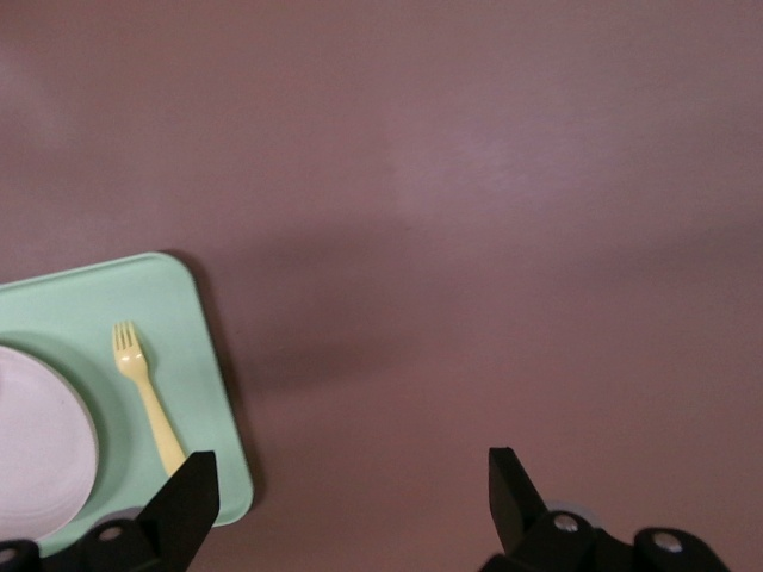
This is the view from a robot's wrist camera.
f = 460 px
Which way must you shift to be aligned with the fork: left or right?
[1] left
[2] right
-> [1] left
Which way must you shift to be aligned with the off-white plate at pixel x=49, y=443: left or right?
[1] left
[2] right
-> [1] left
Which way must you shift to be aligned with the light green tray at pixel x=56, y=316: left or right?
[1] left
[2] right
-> [1] left
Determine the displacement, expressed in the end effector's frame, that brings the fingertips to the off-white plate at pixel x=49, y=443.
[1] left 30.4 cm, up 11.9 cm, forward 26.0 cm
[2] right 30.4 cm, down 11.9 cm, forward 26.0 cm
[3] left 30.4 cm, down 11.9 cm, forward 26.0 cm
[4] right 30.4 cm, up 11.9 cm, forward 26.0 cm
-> [3] left 30.4 cm, down 11.9 cm, forward 26.0 cm
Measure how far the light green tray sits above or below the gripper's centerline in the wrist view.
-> Up 0.5 cm.
